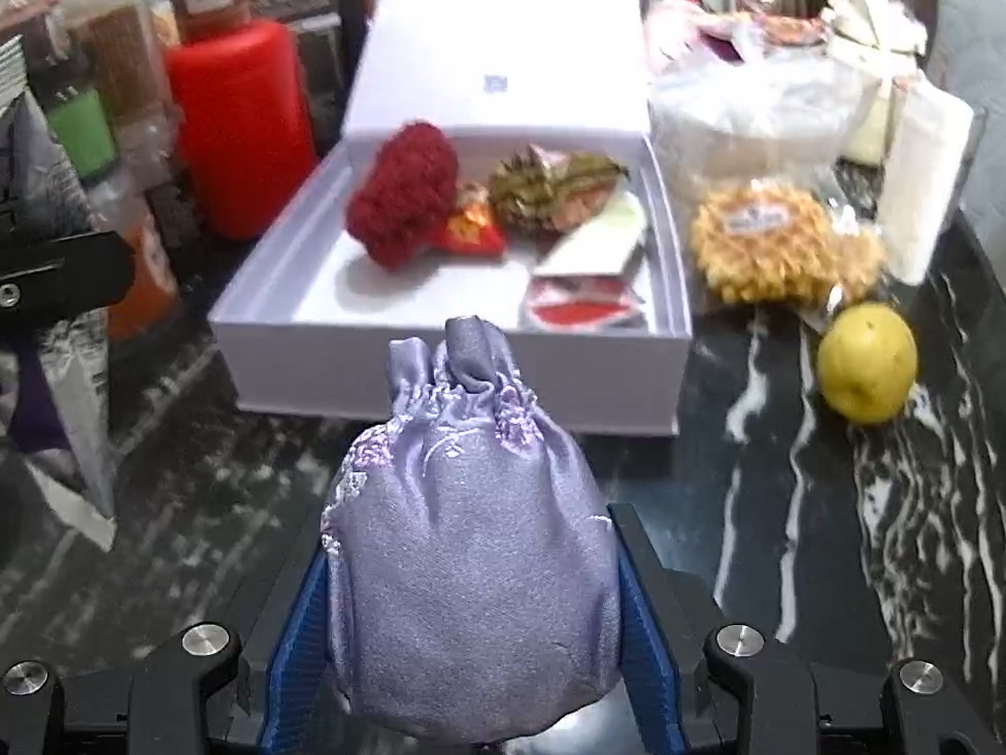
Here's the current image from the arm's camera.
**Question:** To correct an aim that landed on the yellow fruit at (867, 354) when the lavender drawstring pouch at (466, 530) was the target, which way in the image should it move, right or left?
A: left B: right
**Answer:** A

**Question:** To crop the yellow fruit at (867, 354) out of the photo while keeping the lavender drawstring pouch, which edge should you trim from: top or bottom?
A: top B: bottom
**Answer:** A

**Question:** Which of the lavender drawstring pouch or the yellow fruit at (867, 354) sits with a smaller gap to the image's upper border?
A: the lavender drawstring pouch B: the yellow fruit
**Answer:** B

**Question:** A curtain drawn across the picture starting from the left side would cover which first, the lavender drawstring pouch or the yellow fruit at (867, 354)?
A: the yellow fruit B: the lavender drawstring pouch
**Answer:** B

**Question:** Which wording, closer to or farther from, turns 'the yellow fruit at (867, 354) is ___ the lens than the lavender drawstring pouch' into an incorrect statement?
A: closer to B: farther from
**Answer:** A

